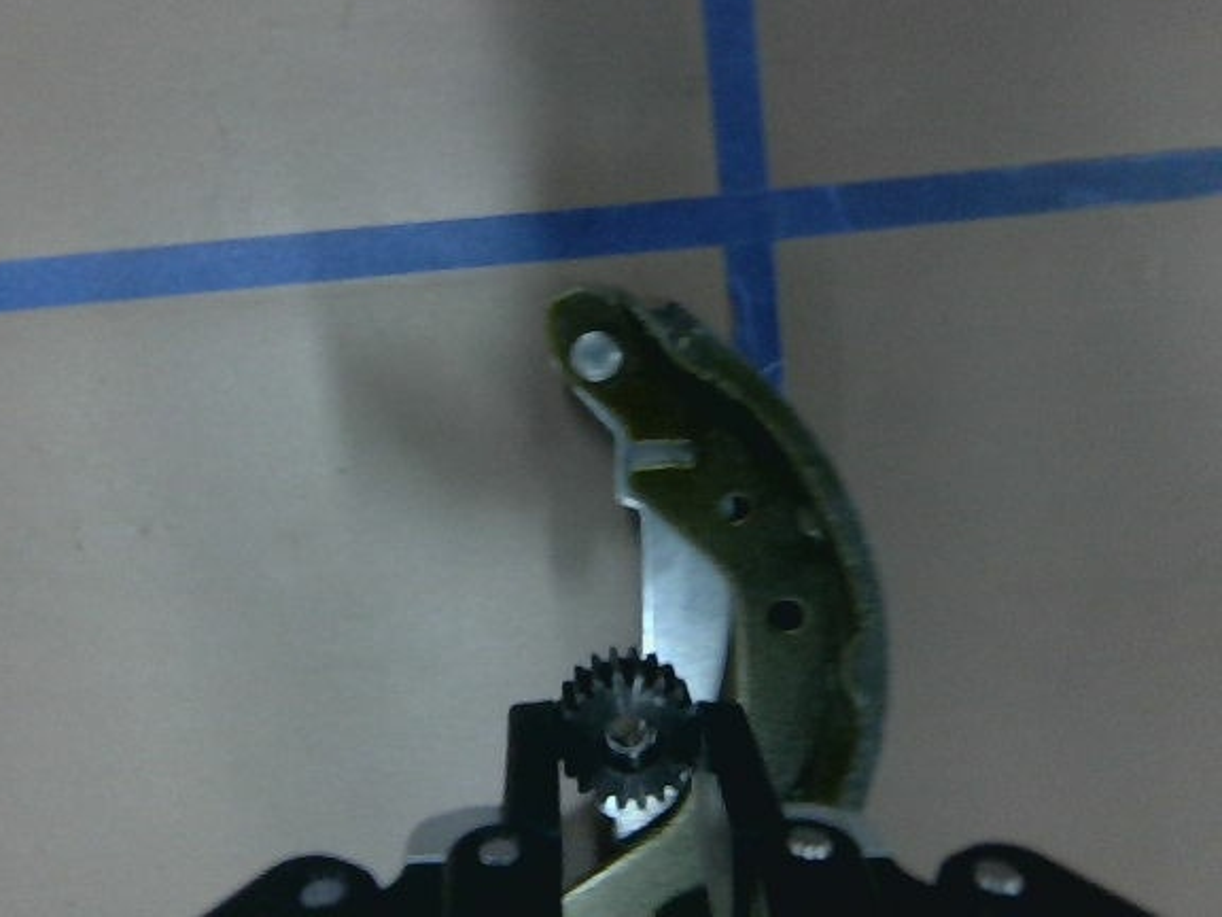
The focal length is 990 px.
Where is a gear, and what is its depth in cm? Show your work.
Location: (631, 727)
Opposite edges: (622, 653), (636, 810)
Span in the image = √((636 - 622)² + (810 - 653)²) = 158 px
Physical span ≈ 2.4 cm
Depth = focal length × physical span / span in the image = 990 × 2.4 / 158 = 15.0 cm
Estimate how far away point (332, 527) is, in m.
0.216
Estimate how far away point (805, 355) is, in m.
0.209
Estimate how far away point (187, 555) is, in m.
0.215
